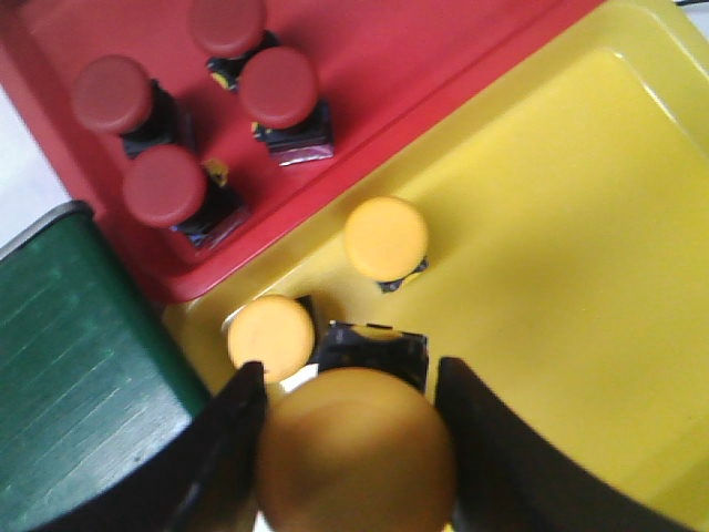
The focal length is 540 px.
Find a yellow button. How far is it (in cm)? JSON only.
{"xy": [384, 229], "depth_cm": 24.3}
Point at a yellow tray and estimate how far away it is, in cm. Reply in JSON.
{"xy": [559, 188], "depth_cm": 31.4}
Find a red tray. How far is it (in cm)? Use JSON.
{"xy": [400, 63], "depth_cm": 33.0}
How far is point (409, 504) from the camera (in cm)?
9.1
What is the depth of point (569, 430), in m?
0.297
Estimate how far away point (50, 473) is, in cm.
24.8
